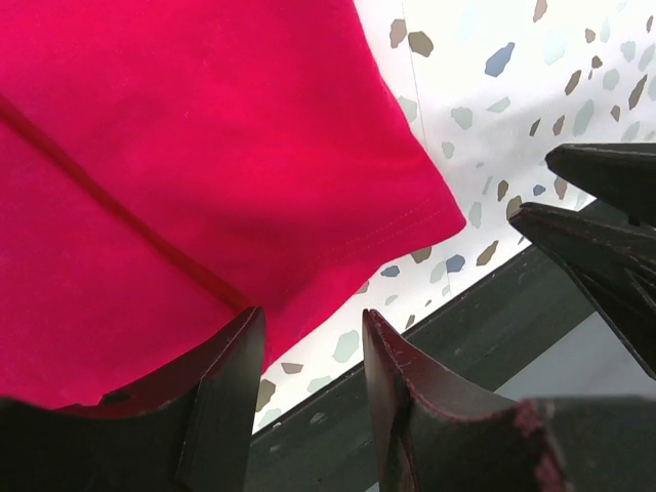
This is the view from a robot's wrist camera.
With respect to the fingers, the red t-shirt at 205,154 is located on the left.
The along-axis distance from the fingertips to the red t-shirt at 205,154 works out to 3.3cm.
